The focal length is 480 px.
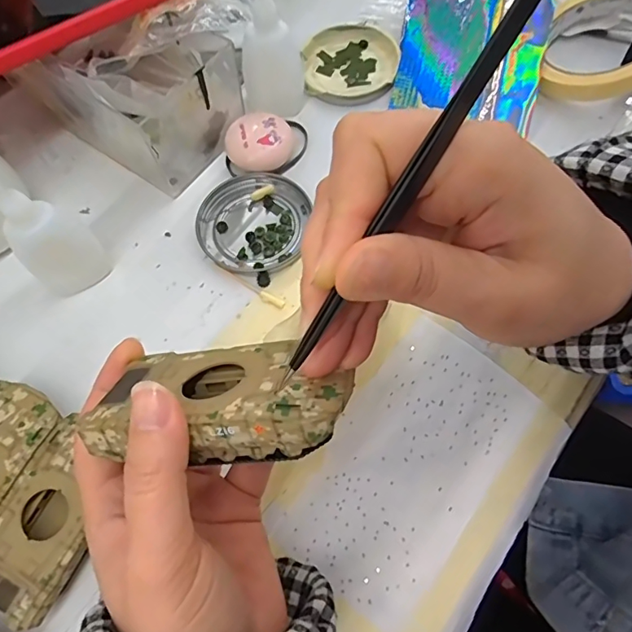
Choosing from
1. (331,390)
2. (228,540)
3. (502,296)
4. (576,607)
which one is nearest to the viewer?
(502,296)

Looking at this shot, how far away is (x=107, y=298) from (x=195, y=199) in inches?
3.66

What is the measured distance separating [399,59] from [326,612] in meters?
0.381

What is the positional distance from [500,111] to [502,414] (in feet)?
0.726

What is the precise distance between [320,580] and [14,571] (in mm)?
153

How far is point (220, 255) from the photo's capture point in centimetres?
32.6

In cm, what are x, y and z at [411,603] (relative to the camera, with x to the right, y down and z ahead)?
(4.8, 14.4, 24.0)

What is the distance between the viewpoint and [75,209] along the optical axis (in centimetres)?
34.9

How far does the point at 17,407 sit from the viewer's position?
0.268 m

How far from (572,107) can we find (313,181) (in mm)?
203

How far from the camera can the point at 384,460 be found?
269 mm

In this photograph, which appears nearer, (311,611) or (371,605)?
(311,611)

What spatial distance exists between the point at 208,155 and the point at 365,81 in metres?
0.142

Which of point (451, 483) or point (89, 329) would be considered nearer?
point (451, 483)

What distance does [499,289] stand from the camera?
14.1cm

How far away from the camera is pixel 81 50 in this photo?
0.354 meters

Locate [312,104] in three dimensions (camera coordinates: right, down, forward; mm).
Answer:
(-3, -166, 377)

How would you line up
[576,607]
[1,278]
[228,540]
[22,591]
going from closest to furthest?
1. [228,540]
2. [22,591]
3. [576,607]
4. [1,278]

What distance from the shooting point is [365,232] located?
13.4 centimetres

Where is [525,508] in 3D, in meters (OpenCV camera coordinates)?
(0.113, 0.104, 0.261)

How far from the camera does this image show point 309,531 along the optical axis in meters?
0.256

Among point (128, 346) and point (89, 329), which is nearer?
point (128, 346)

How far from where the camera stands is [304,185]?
1.108 ft
